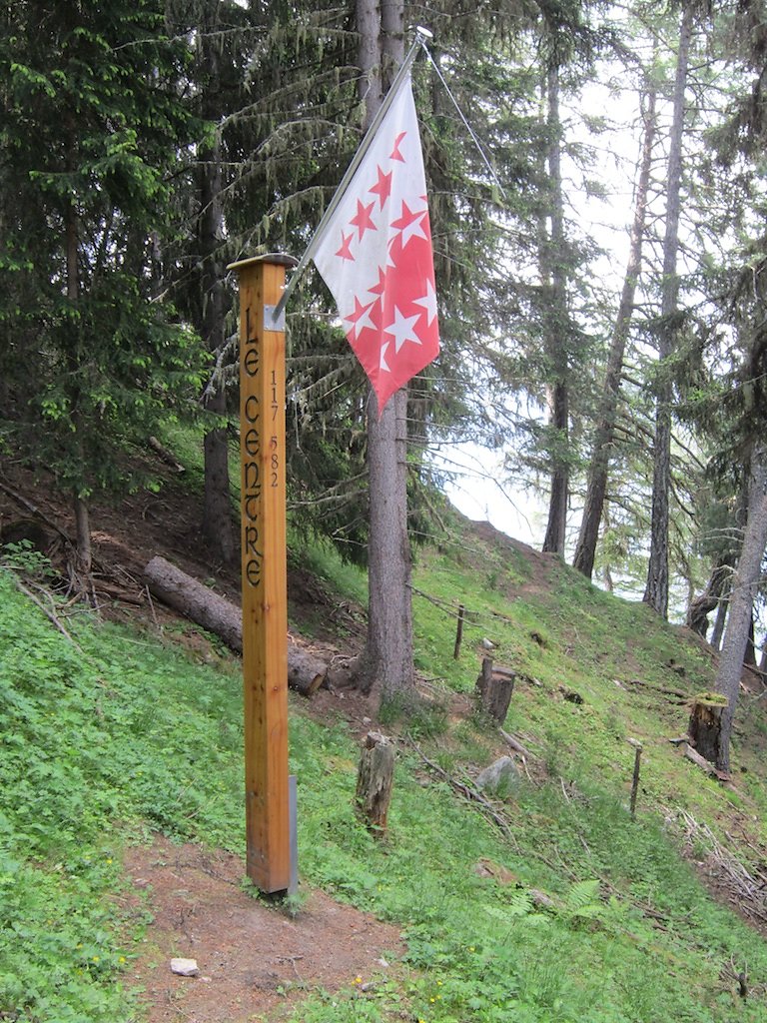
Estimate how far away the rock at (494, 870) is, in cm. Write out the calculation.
Edges: (474, 864), (519, 881)
Actual span: about 38.3 cm
Apparent span = sqrt((519 - 474)^2 + (881 - 864)^2) = 48 px
Focal length: about 860 px
Distance from the camera = focal length * actual span / apparent span = 860 * 38.3 / 48 = 686.2 cm
